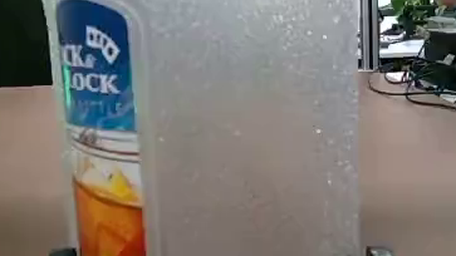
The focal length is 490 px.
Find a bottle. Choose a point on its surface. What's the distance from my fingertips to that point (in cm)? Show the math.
Where the fingertips would meet: at (227, 252), depth ≈ 15.6 cm
Bottle: at (240, 93), depth ≈ 11.5 cm
Forward = object depth − fingertip depth = 11.5 − 15.6 = -4.1 cm
Right of the fingertips ≈ 0.5 cm
Down from the fingertips ≈ -5.2 cm
Straight-line distance = √(forward² + right² + down²) = √((-4.1)² + 0.5² + (-5.2)²) = 6.6 cm
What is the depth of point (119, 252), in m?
0.121
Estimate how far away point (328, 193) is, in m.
0.131
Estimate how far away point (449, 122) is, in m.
0.733
